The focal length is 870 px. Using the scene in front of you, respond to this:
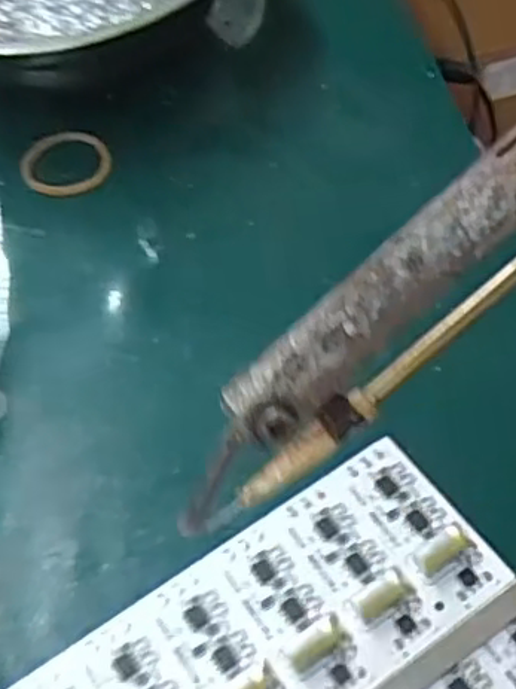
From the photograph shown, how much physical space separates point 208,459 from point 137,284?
2.63 inches

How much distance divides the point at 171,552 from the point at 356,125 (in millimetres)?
157

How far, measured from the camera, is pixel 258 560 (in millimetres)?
196

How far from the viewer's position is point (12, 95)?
1.025ft

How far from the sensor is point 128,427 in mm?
229

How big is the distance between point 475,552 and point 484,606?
0.042 ft

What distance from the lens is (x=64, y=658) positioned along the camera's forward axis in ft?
0.610

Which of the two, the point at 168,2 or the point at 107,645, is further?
the point at 168,2

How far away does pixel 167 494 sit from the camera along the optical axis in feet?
0.703

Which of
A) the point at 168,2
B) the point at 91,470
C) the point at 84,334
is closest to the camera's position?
the point at 91,470

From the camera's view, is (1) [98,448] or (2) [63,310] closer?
(1) [98,448]

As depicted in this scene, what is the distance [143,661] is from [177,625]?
0.010 m

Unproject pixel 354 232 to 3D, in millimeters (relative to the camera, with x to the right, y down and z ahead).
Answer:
(30, -34, 265)

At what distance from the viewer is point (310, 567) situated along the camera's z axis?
0.637 feet

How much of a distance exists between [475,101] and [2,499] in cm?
29.9

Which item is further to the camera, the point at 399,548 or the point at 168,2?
the point at 168,2

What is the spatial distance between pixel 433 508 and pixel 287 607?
4.2 centimetres

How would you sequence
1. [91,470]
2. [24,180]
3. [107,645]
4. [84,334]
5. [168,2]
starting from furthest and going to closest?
[168,2] > [24,180] > [84,334] > [91,470] > [107,645]

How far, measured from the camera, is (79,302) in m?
0.258

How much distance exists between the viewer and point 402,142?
0.281 m

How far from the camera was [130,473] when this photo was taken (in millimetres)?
220

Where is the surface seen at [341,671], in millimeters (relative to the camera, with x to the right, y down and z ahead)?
(18, 70, 179)

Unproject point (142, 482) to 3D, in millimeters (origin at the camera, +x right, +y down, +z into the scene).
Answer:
(-29, 35, 218)
